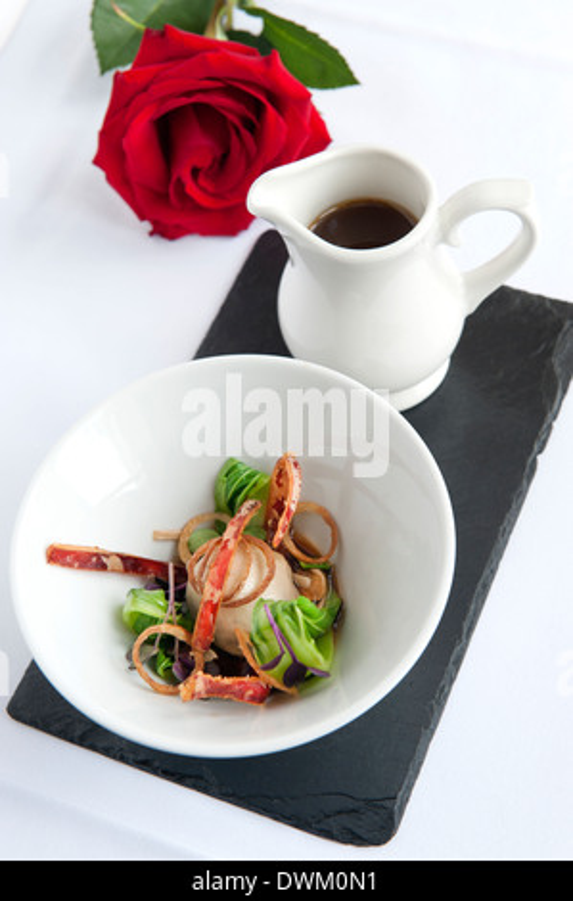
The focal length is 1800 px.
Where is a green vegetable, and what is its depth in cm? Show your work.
Location: (294, 637)
Edge pixels: (263, 668), (338, 595)
Size in the image = √((338 − 263)² + (668 − 595)²) = 105 px
True size ≈ 3.7 cm
Depth = focal length × true size / size in the image = 1800 × 3.7 / 105 = 63.4 cm
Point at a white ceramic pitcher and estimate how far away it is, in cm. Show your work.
Location: (389, 280)
Edge pixels: (263, 177), (462, 326)
Size in the image = √((462 − 263)² + (326 − 177)²) = 249 px
True size ≈ 9.5 cm
Depth = focal length × true size / size in the image = 1800 × 9.5 / 249 = 68.7 cm
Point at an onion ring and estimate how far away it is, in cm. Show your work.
Location: (238, 587)
Edge pixels: (188, 570), (275, 572)
Size in the image = √((275 − 188)² + (572 − 570)²) = 87 px
True size ≈ 3.2 cm
Depth = focal length × true size / size in the image = 1800 × 3.2 / 87 = 66.2 cm
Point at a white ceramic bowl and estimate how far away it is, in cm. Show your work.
Location: (169, 491)
Edge pixels: (12, 553), (453, 545)
Size in the image = √((453 − 12)² + (553 − 545)²) = 441 px
True size ≈ 16.1 cm
Depth = focal length × true size / size in the image = 1800 × 16.1 / 441 = 65.7 cm
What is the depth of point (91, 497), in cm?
67.0
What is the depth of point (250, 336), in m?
0.765
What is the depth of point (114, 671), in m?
0.644
